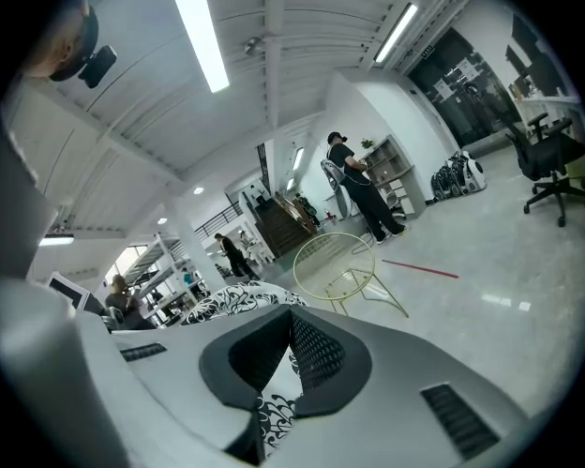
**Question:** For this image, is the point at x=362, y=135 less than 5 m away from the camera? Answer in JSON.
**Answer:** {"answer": true}

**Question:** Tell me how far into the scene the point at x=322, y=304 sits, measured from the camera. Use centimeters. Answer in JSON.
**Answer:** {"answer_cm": 146.9}

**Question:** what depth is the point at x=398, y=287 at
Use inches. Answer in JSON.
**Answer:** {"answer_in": 38.1}

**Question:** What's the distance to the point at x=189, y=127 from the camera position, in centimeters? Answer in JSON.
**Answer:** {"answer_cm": 142.4}

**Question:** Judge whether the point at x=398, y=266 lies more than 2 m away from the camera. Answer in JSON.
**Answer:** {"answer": false}

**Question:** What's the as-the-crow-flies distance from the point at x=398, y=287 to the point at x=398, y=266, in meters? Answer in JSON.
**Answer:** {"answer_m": 0.296}

